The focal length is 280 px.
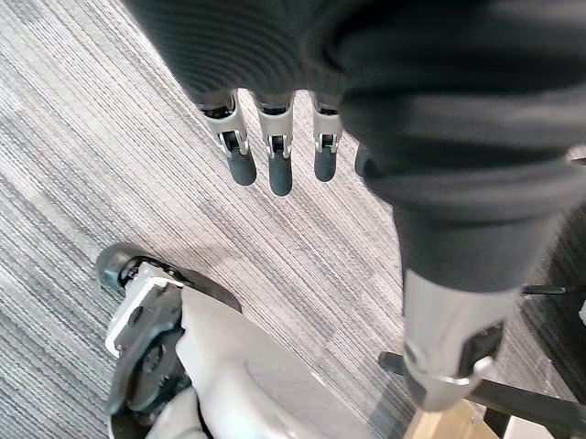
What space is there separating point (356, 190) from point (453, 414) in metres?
0.38

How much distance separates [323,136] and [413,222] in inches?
3.82

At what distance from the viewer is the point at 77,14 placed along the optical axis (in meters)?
0.40

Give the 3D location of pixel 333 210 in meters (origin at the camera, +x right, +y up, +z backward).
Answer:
(0.062, 0.032, -0.516)

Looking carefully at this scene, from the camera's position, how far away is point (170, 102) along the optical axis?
0.44 m

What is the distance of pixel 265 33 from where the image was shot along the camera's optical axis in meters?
0.06

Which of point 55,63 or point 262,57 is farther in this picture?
point 55,63

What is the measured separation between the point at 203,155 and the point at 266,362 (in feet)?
1.31

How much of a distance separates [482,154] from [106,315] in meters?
0.47

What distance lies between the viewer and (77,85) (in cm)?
39.3

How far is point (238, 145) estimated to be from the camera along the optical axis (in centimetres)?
13.9

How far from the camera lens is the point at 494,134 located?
1.79 inches

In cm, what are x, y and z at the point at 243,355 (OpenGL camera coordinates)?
(-2.4, -5.2, -11.3)

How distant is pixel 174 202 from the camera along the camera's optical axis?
1.380 ft

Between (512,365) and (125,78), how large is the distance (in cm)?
91.8

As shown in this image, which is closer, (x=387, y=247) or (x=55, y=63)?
(x=55, y=63)

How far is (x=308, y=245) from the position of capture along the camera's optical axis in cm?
48.9

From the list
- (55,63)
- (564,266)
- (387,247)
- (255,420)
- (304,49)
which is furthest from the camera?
(564,266)

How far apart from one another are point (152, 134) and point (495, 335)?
47.8cm

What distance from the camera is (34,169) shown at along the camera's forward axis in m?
0.37

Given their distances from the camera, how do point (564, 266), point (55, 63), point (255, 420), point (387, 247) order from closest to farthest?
point (255, 420) < point (55, 63) < point (387, 247) < point (564, 266)

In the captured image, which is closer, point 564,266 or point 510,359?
point 510,359

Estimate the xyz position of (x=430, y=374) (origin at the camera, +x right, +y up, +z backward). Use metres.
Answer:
(0.034, -0.038, -0.072)
